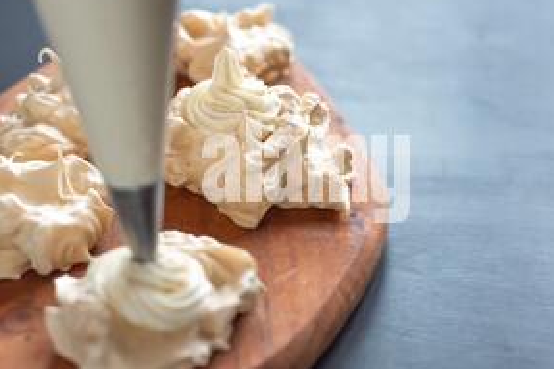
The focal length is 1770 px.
Operator: Estimate the camera's range to the white meringue dessert at column 152, row 312. In mm, please.
Robot: about 658 mm
